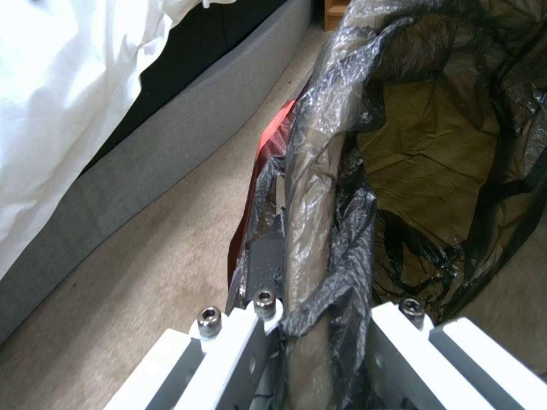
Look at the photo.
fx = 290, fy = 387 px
Distance of the surface at <229, 40> from the lens? Roughly is fine.
0.80 m
Do you think the surface at <73, 94> or the surface at <3, 331> is closer to the camera?
the surface at <73, 94>
How far is the surface at <214, 51> from me, looking through this camera? Roughly is fine.
0.77 m
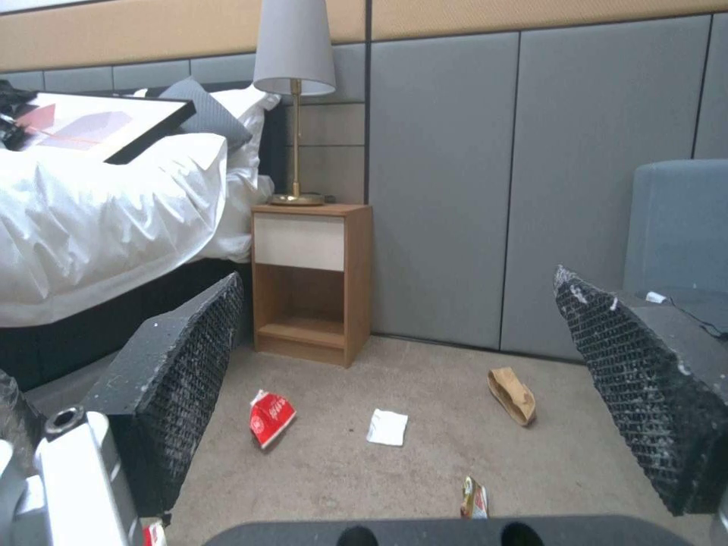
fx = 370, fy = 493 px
Distance of the surface at <278, 349> from the lens? Roughly is fine.
1.26 m
How far is the surface at <234, 211> from me, looking through this camera? Roughly is fine.
1.15 m
